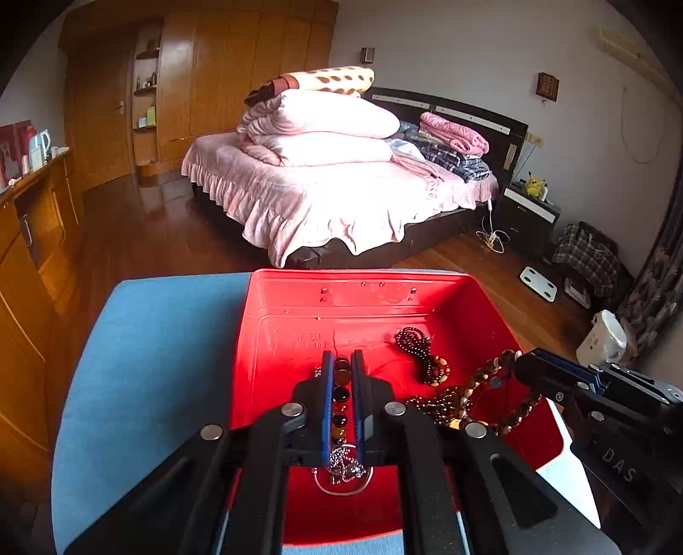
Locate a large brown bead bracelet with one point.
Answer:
(485, 375)

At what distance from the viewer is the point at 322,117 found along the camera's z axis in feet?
2.771

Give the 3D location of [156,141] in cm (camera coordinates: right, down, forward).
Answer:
(-209.6, -169.0, 206.1)

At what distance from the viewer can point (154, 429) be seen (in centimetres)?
16.6

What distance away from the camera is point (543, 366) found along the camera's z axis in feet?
0.363

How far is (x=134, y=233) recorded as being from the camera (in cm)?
135.3

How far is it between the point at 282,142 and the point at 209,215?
1.005m

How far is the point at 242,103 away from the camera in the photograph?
241.9 centimetres

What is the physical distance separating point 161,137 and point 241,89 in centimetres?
109.8

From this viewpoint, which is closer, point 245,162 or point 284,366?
point 284,366

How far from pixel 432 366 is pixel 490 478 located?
215 mm

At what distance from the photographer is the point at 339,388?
120mm

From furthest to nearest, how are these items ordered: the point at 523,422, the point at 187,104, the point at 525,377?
the point at 187,104 → the point at 523,422 → the point at 525,377

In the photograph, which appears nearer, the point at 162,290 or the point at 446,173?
the point at 162,290

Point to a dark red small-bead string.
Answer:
(421,354)

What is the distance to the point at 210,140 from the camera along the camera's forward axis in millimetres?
1418

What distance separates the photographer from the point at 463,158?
53.18 inches

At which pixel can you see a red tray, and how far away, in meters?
(384, 299), 0.294 meters

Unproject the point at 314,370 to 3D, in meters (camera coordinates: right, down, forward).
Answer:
(-0.027, 0.077, 0.247)

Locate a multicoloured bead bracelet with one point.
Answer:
(340,397)

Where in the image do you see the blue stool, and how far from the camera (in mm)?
(162, 363), 219 mm

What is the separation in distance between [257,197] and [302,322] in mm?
809

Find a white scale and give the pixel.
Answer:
(538,283)
